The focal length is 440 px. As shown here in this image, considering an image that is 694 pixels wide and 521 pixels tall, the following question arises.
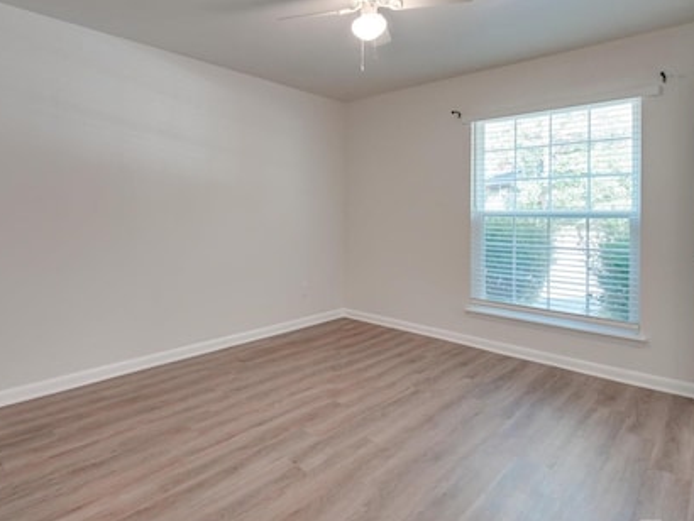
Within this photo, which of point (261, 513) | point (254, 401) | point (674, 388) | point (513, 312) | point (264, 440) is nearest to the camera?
point (261, 513)

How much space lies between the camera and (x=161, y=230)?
11.1 ft

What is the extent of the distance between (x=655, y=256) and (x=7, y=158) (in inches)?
178

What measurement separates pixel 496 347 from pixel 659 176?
72.0 inches

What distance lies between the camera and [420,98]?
4.57m

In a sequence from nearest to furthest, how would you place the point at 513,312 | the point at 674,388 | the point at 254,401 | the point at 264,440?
1. the point at 264,440
2. the point at 254,401
3. the point at 674,388
4. the point at 513,312

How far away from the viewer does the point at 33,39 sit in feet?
8.01

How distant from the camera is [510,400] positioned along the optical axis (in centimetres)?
328

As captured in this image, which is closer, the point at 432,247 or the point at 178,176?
the point at 178,176

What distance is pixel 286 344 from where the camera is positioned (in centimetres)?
420

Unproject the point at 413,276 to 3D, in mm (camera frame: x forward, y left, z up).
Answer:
(4810, -634, -132)

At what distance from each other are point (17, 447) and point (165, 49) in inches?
114

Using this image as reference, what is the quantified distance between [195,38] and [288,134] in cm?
159

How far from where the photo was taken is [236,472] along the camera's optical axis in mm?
2163

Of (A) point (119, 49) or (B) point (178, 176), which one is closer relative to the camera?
(A) point (119, 49)

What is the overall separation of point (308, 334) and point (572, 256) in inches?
96.1

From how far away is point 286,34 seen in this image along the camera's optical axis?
119 inches

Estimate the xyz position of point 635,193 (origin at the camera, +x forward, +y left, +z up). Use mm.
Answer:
(3613, -2062, 532)

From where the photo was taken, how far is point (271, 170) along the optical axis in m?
4.31

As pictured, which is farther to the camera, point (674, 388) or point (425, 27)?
point (674, 388)

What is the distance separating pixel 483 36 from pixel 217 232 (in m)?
2.65

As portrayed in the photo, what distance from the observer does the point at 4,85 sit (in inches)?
92.6

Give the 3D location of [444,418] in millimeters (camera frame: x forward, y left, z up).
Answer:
(2921, -541, -932)
